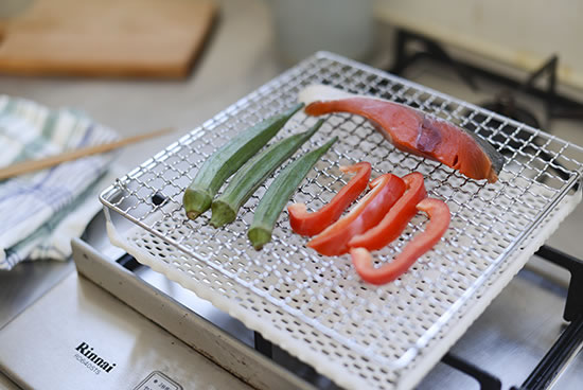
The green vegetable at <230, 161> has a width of 2 cm.
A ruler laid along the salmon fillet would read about 14 cm.
